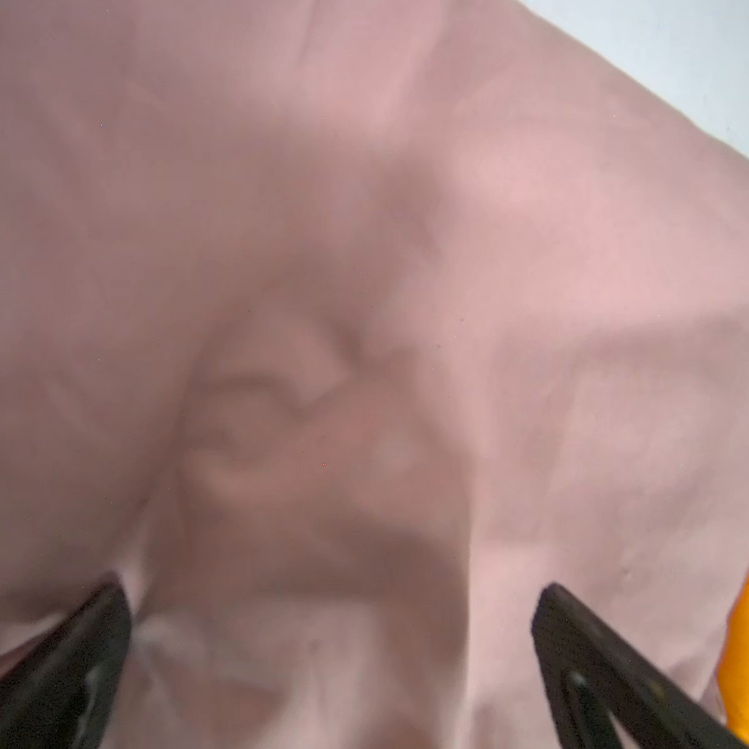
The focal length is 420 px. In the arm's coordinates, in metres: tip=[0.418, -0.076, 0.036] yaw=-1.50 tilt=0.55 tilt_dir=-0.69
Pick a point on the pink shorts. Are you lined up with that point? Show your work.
Pink shorts: at (250, 259)
Where the gripper would land: (289, 556)
Error right in the image ≈ -0.011 m
Error up in the image ≈ 0.073 m
Image right, in the arm's axes = (cos(yaw), sin(yaw)) = (cos(-1.50), sin(-1.50)) = (0.071, -0.997)
Image up, in the arm's axes = (-sin(yaw), cos(yaw)) = (0.997, 0.071)
Move = error right × image right + error up × image up = -0.011 × (0.071, -0.997) + 0.073 × (0.997, 0.071) = (0.072, 0.016) m
Goal = tip + move = (0.418, -0.076) + (0.072, 0.016) = (0.490, -0.060) m
Distance to move = √(0.072² + 0.016²) = 0.074 m
Lined up (within 0.02 m)? 0.074 ≥ 0.02, so no
